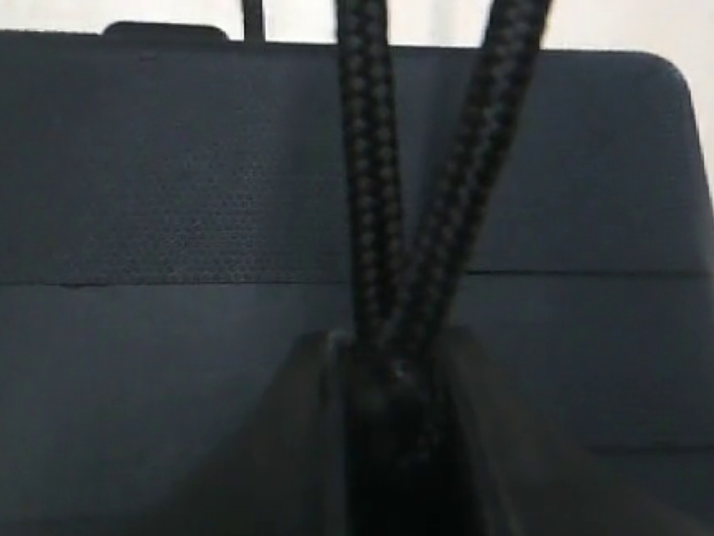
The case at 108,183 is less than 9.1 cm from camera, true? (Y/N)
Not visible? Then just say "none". N.
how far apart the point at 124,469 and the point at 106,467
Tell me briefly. Close to 0.3 cm.
